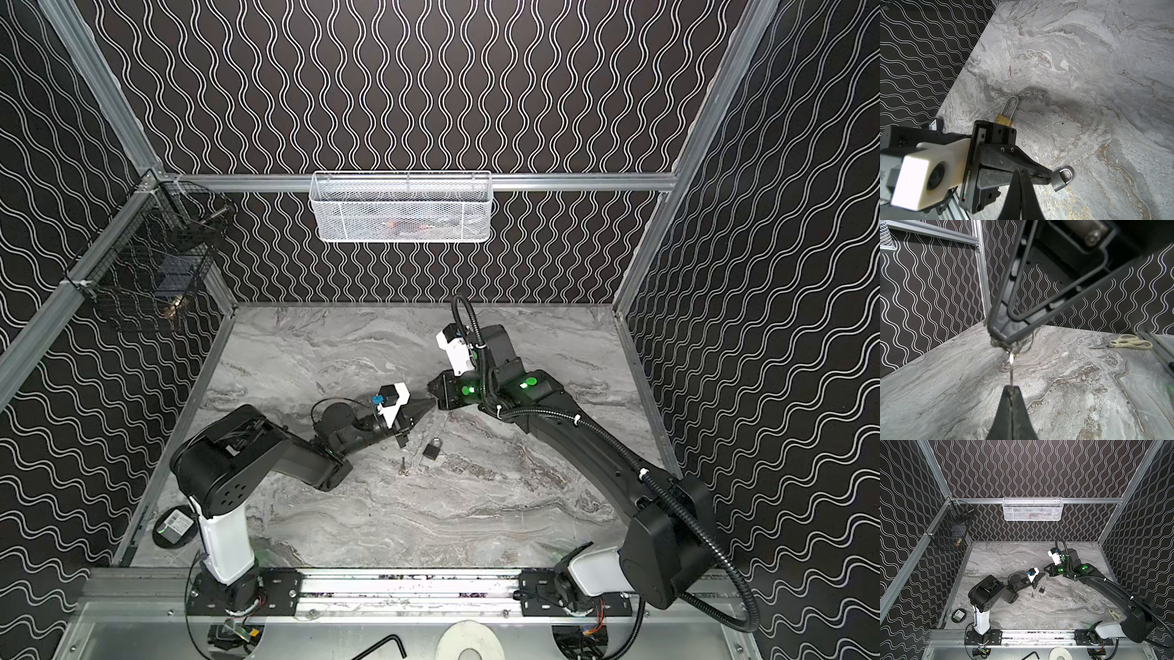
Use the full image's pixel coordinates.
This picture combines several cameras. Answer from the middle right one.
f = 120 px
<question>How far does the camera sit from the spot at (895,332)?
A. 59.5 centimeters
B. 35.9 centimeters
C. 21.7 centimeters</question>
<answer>B</answer>
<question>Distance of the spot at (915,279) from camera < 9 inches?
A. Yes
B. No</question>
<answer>B</answer>
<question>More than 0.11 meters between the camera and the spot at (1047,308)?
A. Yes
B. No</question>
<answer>B</answer>
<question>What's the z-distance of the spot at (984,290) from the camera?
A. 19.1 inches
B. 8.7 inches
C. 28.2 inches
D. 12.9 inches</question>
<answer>C</answer>
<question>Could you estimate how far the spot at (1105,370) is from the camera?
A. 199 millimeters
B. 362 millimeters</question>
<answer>B</answer>
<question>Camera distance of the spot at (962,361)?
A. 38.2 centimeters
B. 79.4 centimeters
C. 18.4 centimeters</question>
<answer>A</answer>
